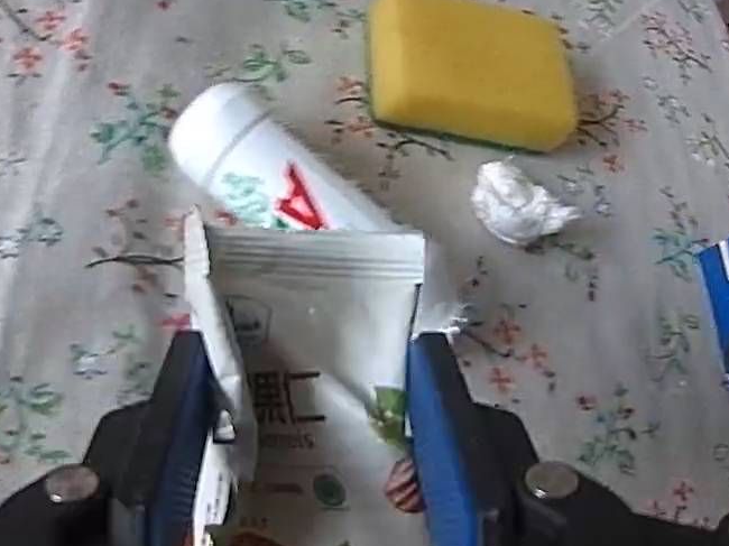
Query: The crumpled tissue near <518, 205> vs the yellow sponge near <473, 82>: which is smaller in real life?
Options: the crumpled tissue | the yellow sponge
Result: the crumpled tissue
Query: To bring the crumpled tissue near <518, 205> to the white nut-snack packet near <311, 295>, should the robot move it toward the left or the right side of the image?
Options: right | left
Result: left
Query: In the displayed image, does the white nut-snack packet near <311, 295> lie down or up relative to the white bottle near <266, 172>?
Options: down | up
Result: down
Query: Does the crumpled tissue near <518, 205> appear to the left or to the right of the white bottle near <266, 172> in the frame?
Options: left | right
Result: right
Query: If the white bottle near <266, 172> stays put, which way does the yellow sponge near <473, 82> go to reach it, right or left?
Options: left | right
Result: left
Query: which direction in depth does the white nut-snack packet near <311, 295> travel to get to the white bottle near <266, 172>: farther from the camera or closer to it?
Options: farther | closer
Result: farther
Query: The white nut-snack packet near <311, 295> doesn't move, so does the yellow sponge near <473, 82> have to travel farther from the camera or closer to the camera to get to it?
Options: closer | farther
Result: closer
